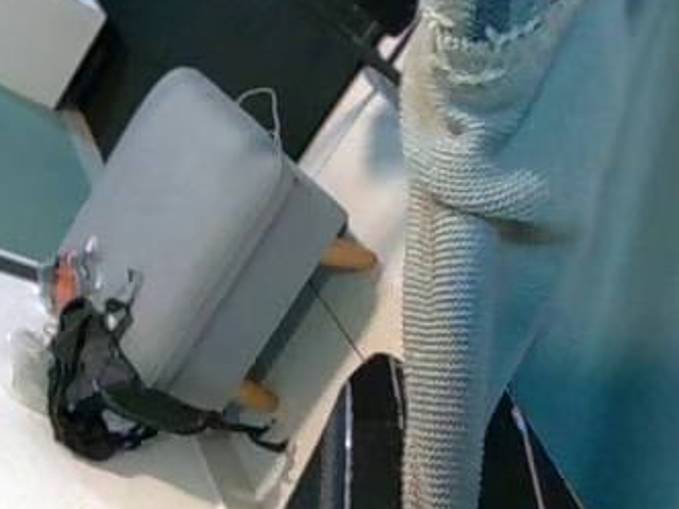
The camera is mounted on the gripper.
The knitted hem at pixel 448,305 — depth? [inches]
2.8

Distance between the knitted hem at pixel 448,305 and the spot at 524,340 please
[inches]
0.5

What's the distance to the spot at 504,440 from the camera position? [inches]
3.1

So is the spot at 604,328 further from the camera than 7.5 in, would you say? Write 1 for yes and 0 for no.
0

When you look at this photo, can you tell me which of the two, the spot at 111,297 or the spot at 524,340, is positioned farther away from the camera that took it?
spot at 111,297

